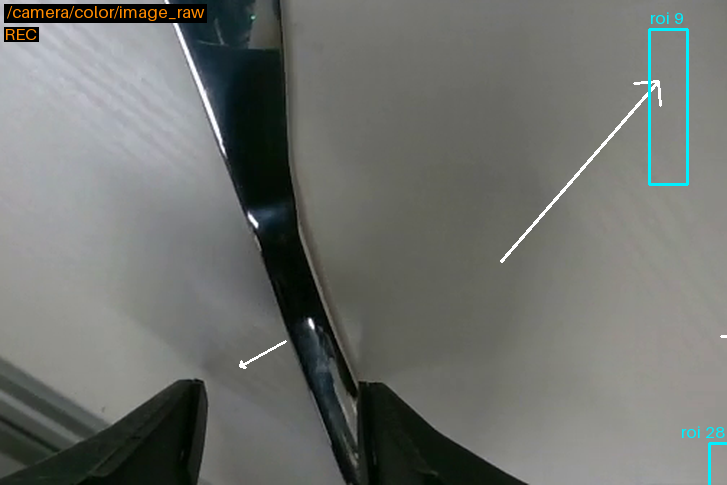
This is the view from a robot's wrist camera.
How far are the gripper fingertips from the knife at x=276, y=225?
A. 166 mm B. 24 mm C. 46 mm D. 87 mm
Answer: C
